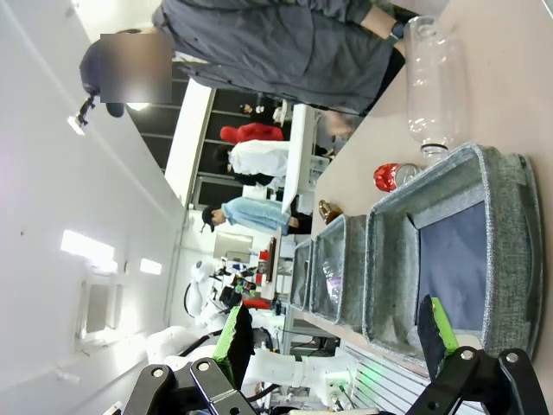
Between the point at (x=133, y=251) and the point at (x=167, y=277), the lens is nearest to the point at (x=133, y=251).
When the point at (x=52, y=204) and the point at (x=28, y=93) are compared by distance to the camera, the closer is the point at (x=28, y=93).
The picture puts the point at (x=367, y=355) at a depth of 3 feet.
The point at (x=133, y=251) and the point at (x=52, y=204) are 6 feet apart.
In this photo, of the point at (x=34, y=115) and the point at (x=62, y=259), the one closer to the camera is the point at (x=34, y=115).
